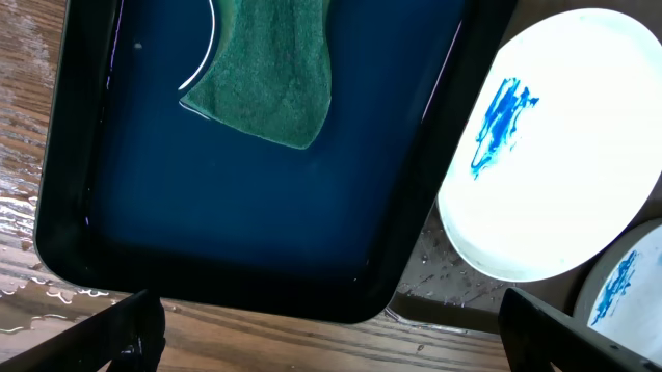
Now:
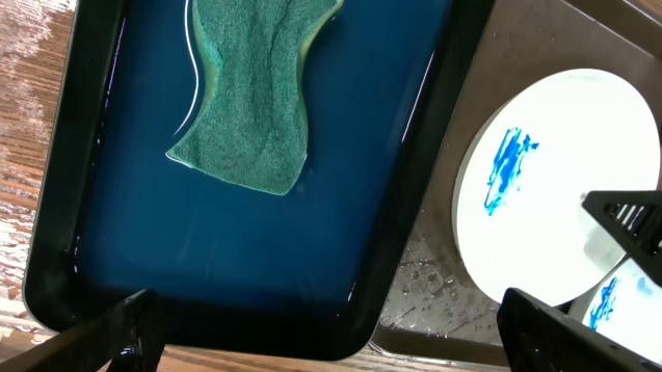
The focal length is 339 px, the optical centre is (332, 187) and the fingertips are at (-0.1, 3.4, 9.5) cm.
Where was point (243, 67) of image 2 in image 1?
[264, 3]
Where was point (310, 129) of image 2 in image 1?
[333, 76]
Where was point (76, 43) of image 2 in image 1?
out of view
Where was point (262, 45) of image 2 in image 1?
out of view
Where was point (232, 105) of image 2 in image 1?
[251, 47]
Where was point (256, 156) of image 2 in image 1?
[275, 105]
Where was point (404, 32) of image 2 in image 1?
out of view
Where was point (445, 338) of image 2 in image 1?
[462, 307]
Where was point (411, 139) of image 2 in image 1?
[441, 92]
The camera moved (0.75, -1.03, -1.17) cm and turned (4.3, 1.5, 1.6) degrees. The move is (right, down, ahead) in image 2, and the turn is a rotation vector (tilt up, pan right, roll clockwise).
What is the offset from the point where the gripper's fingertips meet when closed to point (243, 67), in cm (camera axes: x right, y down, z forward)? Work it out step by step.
In image 1: (264, 3)
Lens distortion: small
With the camera's turn undone = (264, 3) rotated by (-4.3, -1.5, -1.6) degrees = (253, 36)
Shift in y = 36 - 67 = -31 px
Pixels from centre = 36 - 187 = -151 px
Depth = (focal length * move down - pixels from centre * move ahead) / shift = (339 * (-1.03) - (-151) * (-1.17)) / (-31) = (-349.17 - 176.67) / (-31) = -525.84 / (-31) = 17.0 cm
Right of the camera = (x - centre x) * depth / focal length = (243 - 332) * 17.0 / 339 = -4.5 cm
Down from the camera = (y - centre y) * depth / focal length = (67 - 187) * 17.0 / 339 = -6.0 cm
Offset = (right, down, depth) - fingertips = (-4.5, -6.0, 17.0) - (-0.1, 3.4, 9.5) = (-4.4, -9.4, 7.5) cm
Between the fingers? no
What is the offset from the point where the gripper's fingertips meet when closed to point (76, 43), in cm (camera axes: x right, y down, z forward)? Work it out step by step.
In image 1: out of view, so can't triangulate
Depth by eye: about 14.7 cm
Right of the camera: about -11.3 cm
Down from the camera: about -6.4 cm
Offset = (right, down, depth) - fingertips = (-11.3, -6.4, 14.7) - (-0.1, 3.4, 9.5) = (-11.2, -9.8, 5.2) cm
Between the fingers? no
